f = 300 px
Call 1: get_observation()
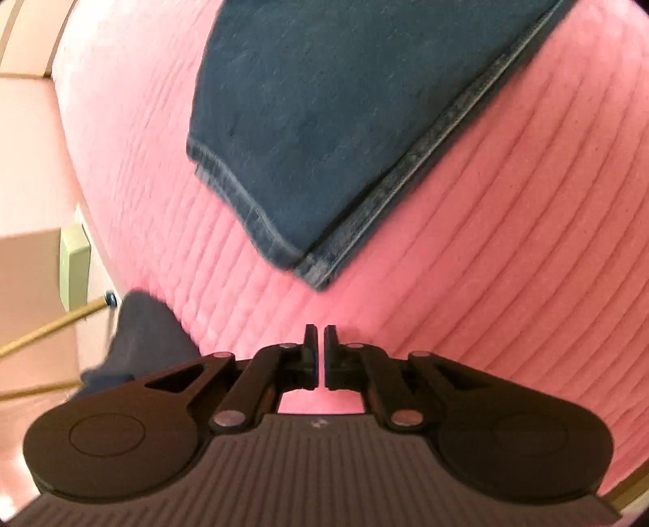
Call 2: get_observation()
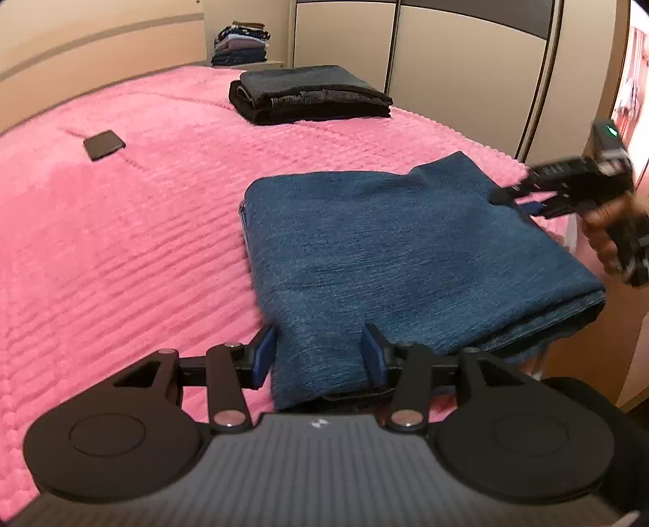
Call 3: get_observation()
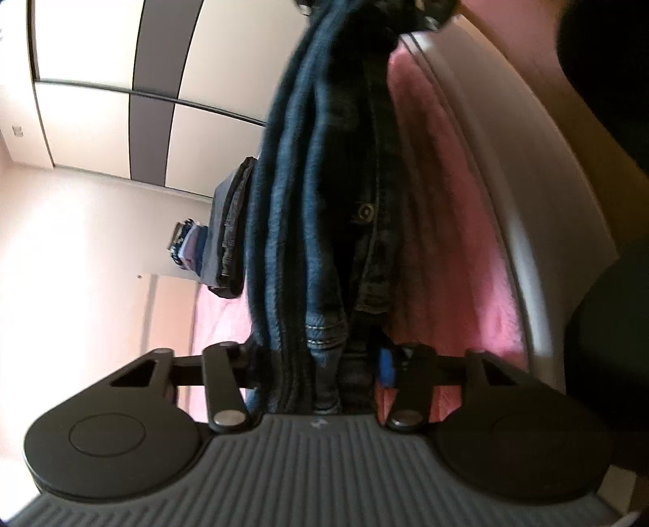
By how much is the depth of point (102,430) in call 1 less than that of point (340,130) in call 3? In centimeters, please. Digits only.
6.4

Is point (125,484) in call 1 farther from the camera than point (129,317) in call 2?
No.

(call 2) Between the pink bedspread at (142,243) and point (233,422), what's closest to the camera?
point (233,422)

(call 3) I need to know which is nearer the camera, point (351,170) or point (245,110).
point (351,170)

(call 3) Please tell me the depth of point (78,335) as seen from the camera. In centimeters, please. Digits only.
141.5

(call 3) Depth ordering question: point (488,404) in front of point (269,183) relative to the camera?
Yes.

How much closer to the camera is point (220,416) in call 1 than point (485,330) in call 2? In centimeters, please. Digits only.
10.2

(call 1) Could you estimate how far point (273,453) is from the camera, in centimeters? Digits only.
5.3

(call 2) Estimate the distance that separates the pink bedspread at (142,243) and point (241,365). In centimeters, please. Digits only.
28.9

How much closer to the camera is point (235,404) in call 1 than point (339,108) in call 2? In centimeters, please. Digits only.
57.5

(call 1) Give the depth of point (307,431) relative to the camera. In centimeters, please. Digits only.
6.1

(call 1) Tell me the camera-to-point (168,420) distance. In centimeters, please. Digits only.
5.8

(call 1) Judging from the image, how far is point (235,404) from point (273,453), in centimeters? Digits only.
2.0

